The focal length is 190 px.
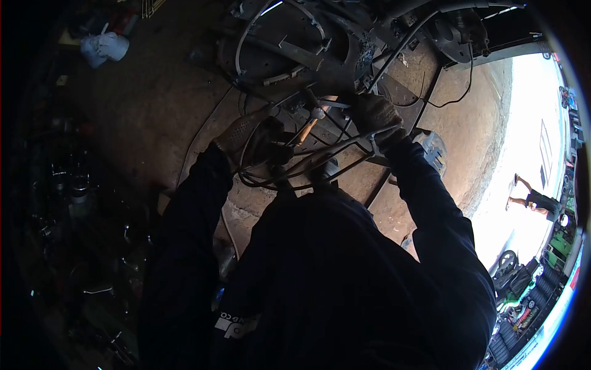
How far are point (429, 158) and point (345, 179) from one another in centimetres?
59.3

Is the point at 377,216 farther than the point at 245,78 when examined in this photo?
Yes

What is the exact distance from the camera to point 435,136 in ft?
2.533

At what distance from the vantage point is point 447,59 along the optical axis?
0.980 meters

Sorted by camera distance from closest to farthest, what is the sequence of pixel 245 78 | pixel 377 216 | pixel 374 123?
1. pixel 374 123
2. pixel 245 78
3. pixel 377 216

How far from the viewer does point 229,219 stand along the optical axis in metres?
1.368

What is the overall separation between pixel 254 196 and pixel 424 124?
1.403 m

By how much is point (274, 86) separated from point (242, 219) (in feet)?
3.852

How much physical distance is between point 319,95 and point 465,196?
221.6 cm

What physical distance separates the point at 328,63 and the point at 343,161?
2.996 ft

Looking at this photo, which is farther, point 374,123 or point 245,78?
point 245,78

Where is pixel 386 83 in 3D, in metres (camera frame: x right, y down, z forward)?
(0.355, -0.438, 0.623)

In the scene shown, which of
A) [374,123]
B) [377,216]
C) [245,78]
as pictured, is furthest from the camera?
[377,216]

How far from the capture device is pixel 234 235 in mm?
1420

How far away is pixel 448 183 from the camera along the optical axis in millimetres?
1343

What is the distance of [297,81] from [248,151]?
18.4 cm

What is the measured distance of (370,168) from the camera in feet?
4.098

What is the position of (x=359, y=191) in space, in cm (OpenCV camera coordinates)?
(41.6, 0.8, 128.2)

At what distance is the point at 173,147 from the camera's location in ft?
4.090

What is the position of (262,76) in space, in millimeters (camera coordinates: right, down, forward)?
(-82, -251, 356)

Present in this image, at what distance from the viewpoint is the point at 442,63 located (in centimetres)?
100.0

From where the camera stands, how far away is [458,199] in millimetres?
1509
